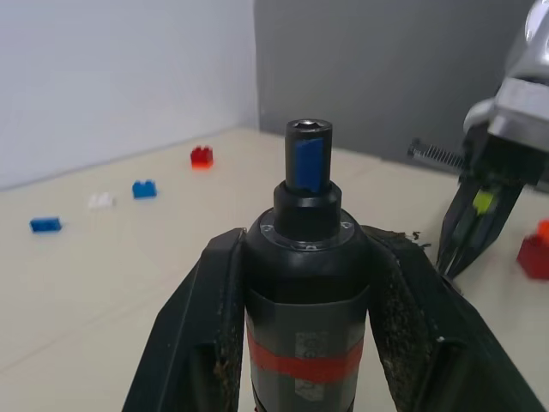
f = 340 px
**Question:** Tell me if point column 433, row 287 is nearer to the camera than 39 millimetres. Write 1 for yes and 0 for no.
**Answer:** 0

**Question:** Tell me if point column 334, row 333 is nearer to the camera than 100 millimetres. Write 1 for yes and 0 for no.
**Answer:** 1

**Question:** Tell me if point column 141, row 205 is nearer to the camera than 1000 millimetres. Write 1 for yes and 0 for no.
**Answer:** 1

**Question:** Tell me if point column 321, row 377 is nearer to the camera than 100 millimetres. Write 1 for yes and 0 for no.
**Answer:** 1

